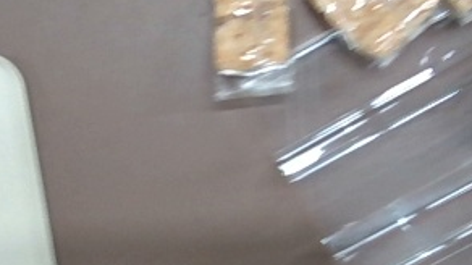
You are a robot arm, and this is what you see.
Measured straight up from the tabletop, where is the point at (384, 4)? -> Its height is 4.3cm.
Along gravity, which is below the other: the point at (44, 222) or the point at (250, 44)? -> It's the point at (44, 222).
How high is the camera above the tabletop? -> It's 56.7cm up.
